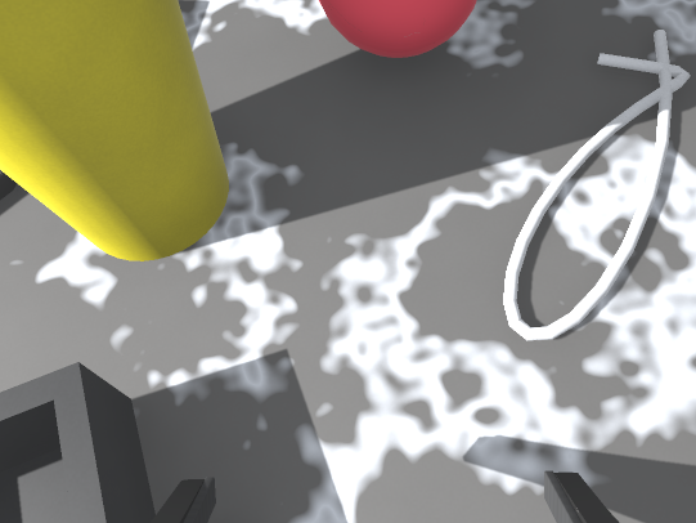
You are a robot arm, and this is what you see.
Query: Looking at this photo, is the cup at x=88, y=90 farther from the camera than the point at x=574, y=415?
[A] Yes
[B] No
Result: B
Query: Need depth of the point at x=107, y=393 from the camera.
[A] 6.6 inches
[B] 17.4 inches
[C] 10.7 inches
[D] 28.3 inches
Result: A
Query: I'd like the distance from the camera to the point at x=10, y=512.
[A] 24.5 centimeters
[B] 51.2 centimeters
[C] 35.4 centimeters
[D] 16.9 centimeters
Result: D
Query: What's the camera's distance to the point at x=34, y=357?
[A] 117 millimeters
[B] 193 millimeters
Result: B
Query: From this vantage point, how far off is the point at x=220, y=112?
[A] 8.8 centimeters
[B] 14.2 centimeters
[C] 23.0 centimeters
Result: C
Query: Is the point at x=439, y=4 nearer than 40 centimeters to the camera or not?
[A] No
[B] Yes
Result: B
